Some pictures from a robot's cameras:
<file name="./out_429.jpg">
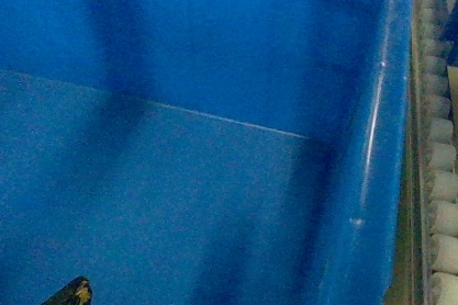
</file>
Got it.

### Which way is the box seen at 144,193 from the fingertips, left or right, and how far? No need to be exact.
0.08 m to the left

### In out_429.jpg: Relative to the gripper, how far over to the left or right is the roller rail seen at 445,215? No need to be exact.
0.17 m to the right

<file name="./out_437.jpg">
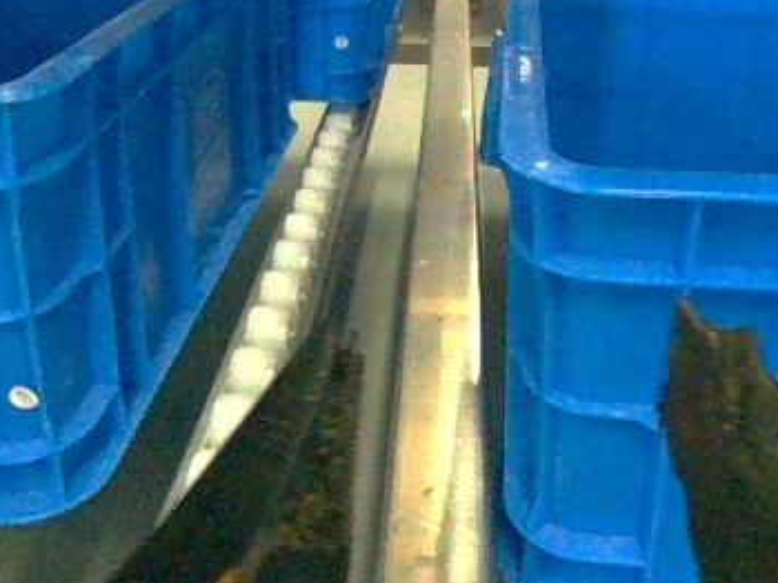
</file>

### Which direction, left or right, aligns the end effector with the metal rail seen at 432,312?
left

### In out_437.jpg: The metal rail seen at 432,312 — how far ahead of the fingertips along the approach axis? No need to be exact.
0.27 m

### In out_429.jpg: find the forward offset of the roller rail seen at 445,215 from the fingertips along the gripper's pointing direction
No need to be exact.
0.23 m

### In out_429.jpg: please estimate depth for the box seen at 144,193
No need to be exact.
0.34 m

